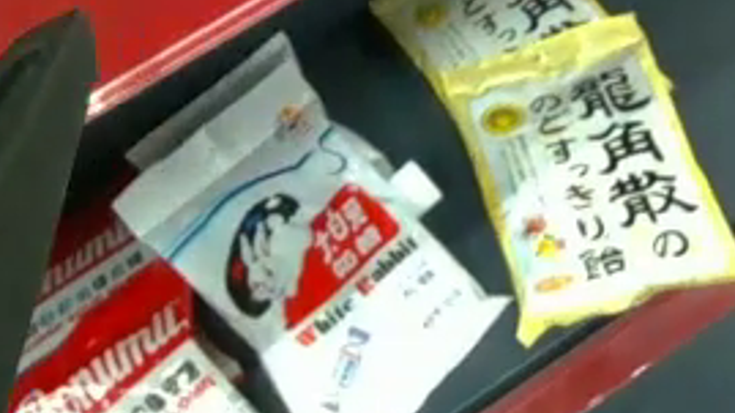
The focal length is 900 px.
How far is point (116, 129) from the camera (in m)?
0.61
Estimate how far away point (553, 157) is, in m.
0.54
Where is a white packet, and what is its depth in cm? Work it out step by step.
Pixel: (266, 209)
Opposite edges: (194, 135), (424, 399)
Size in the image = √((424 − 194)² + (399 − 135)²) = 350 px
Actual size ≈ 20.6 cm
Depth = focal length × actual size / size in the image = 900 × 20.6 / 350 = 53.0 cm
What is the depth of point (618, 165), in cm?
52.4
